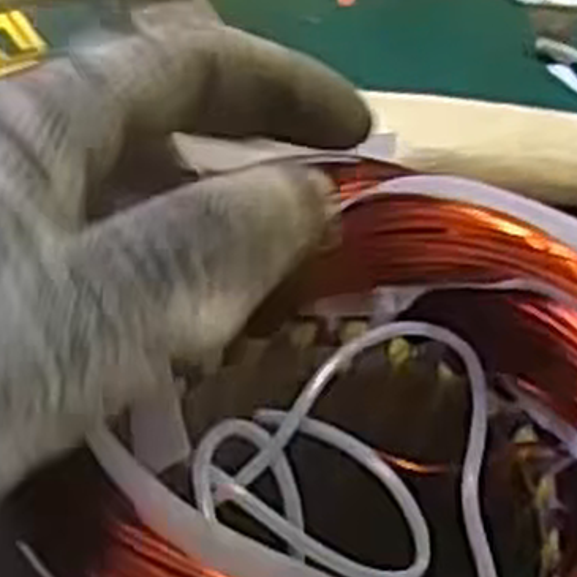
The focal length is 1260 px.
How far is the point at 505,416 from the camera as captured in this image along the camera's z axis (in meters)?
0.291

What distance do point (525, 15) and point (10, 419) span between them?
480 millimetres

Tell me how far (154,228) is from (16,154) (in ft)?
0.092

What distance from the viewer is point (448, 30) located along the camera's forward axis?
0.616 metres

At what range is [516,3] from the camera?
0.625 meters

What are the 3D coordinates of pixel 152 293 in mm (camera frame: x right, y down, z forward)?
(-22, 1, 203)

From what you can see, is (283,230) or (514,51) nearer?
(283,230)

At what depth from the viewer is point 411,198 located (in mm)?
276

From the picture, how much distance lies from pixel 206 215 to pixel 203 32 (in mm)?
45

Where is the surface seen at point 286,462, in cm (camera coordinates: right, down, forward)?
(-0.1, 3.6, 26.7)

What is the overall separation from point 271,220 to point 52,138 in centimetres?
4.1

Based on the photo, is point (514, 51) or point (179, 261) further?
point (514, 51)

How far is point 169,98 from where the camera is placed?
9.20 inches

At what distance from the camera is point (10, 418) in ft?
0.625

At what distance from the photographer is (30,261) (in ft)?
0.650

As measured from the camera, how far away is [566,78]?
0.598 m

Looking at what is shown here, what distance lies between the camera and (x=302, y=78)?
0.815 feet

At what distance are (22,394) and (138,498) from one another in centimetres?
4.0

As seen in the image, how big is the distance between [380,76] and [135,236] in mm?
405

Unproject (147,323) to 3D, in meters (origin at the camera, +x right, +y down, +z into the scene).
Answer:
(-0.023, 0.006, 0.202)
